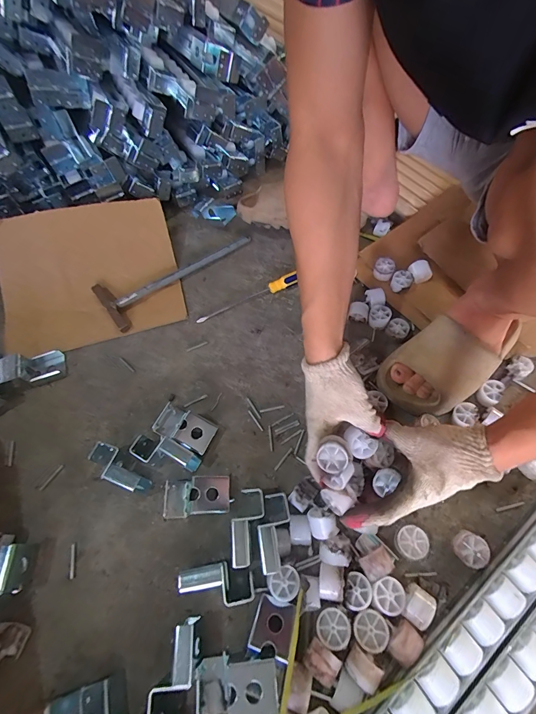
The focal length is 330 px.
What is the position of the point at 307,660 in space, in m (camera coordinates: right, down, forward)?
(0.040, 0.306, 0.345)

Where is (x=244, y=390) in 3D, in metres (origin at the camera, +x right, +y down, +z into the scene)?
(-0.036, 0.051, 0.521)

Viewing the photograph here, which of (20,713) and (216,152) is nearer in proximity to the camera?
(20,713)

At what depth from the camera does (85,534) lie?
436mm

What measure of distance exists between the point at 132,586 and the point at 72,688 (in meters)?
0.098

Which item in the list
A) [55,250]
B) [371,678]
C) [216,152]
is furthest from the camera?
[216,152]

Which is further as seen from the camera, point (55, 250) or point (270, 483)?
point (55, 250)

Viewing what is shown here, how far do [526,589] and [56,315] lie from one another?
2.470 ft

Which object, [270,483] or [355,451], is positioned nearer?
[355,451]

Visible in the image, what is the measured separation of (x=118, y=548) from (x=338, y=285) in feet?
1.371

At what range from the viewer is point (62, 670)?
1.227 ft

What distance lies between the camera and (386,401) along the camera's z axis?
1.559 ft

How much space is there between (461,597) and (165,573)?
13.38 inches

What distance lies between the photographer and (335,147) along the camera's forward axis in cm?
32.3

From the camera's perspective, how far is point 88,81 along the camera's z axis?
57.1 centimetres

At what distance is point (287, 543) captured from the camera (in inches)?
16.08

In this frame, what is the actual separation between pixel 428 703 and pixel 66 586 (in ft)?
1.331

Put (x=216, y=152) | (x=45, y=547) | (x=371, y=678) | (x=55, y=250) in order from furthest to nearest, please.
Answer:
(x=216, y=152), (x=55, y=250), (x=45, y=547), (x=371, y=678)

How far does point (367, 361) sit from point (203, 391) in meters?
0.256

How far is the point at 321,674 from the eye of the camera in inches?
13.18

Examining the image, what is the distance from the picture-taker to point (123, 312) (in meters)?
0.586

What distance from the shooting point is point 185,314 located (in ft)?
1.934

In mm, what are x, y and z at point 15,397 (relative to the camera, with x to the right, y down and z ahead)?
(-393, 62, 530)
